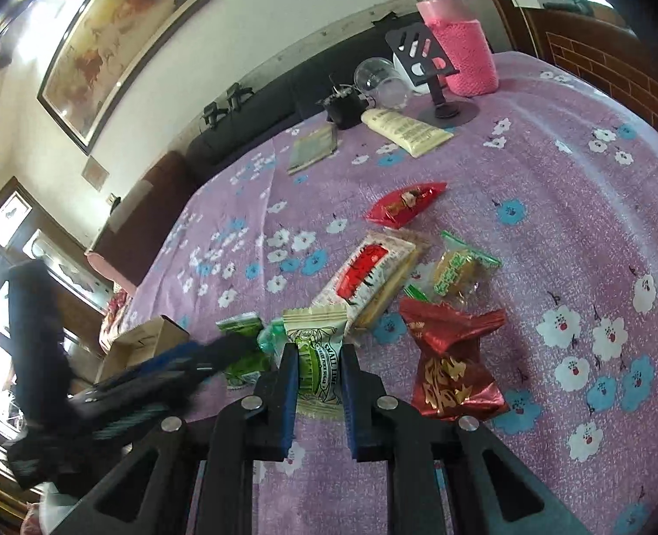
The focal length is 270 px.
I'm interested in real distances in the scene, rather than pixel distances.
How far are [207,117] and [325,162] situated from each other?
1.437 metres

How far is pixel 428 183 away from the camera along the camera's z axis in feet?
0.693

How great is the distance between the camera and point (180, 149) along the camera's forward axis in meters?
1.579

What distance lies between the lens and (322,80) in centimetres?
109.1

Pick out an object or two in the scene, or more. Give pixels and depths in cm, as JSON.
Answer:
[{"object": "cream-and-green wafer packet", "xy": [318, 357], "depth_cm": 10.7}]

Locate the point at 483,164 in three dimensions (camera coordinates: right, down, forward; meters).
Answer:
(0.132, -0.089, 0.190)

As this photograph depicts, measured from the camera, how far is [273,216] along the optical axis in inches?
12.43

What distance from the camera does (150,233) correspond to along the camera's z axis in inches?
50.13

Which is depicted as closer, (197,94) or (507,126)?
(507,126)

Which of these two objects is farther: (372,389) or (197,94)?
(197,94)

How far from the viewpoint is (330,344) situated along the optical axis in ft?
0.368

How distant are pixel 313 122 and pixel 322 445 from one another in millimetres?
527

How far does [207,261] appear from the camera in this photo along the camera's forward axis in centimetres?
34.7

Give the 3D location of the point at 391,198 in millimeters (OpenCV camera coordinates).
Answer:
(47, -52, 192)

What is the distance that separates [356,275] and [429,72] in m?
0.260

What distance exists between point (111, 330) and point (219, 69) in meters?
2.163

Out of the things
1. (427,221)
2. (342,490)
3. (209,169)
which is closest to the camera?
(342,490)

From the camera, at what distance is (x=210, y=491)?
3.8 cm
